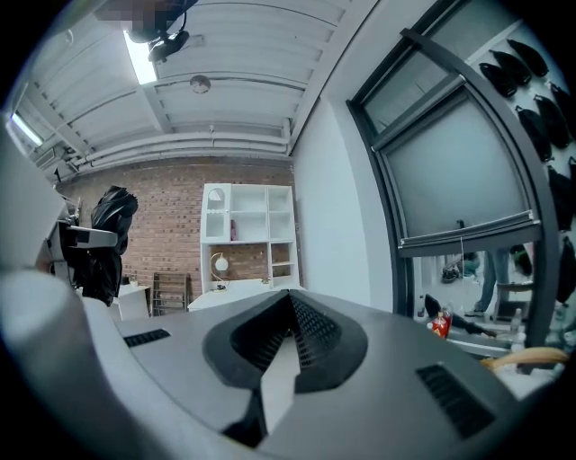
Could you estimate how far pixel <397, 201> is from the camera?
Roughly 33.1 inches.
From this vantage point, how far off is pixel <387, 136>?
The camera is 30.5 inches from pixel <387, 136>.
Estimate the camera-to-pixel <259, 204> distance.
It's 68.0 inches away.
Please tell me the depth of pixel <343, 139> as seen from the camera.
Its depth is about 36.2 inches.
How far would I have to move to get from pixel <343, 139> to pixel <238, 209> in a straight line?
About 52.8 inches apart.
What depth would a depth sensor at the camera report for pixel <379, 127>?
Roughly 38.9 inches.
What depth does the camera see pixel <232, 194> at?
I'd say 63.4 inches.
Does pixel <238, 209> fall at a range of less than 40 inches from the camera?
No.
